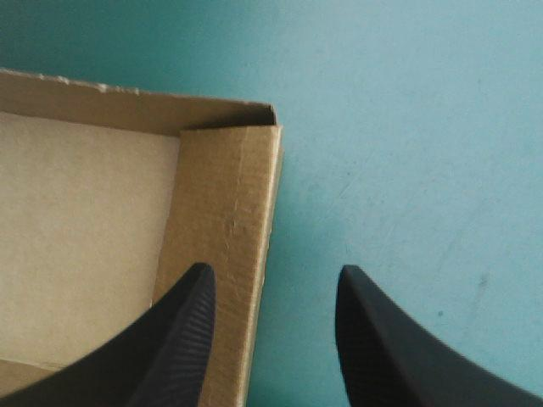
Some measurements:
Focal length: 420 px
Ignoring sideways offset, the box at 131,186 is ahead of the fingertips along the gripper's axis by 177 mm.
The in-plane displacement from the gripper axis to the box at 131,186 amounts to 102 mm to the left and 34 mm down.
